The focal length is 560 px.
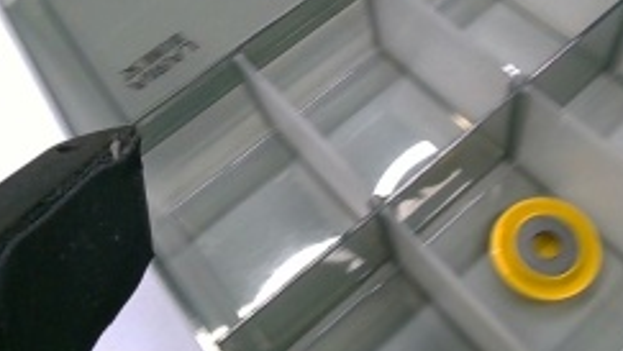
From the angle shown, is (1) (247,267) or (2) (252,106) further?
(2) (252,106)

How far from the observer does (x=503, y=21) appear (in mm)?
194

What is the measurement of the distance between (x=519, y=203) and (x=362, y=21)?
0.302ft

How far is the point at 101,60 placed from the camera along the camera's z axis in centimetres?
22.8

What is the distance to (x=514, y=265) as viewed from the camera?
0.493 ft

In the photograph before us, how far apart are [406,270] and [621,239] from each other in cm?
6.0

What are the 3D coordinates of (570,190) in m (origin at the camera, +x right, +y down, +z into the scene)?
(0.074, 0.005, 0.152)

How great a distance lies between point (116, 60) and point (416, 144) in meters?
0.125

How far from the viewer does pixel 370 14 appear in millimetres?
182

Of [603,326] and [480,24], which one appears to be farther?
[480,24]

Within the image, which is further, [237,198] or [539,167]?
[237,198]

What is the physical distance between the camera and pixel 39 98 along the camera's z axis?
0.749 feet

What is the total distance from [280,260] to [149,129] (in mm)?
54

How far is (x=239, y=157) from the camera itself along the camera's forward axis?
0.633ft

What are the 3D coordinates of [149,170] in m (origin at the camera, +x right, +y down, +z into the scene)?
(-0.054, -0.002, 0.199)

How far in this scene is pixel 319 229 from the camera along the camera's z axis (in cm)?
17.6

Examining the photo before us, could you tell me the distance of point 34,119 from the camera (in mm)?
224

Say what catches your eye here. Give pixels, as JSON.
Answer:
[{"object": "yellow ring", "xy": [544, 249]}]
